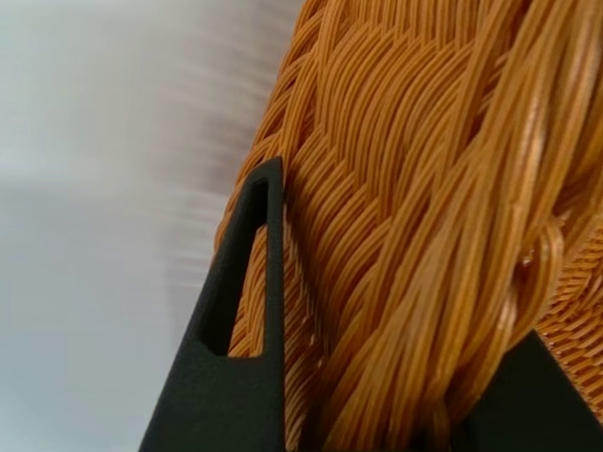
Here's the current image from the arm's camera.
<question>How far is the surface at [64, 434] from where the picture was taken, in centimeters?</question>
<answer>19.8 cm.</answer>
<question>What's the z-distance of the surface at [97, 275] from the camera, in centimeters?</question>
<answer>18.2 cm.</answer>
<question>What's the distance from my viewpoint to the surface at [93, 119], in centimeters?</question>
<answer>16.3 cm.</answer>
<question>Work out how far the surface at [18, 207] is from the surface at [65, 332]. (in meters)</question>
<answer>0.046 m.</answer>
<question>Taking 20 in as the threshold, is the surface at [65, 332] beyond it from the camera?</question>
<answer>No.</answer>
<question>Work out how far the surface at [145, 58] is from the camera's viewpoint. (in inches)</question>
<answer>6.4 in.</answer>
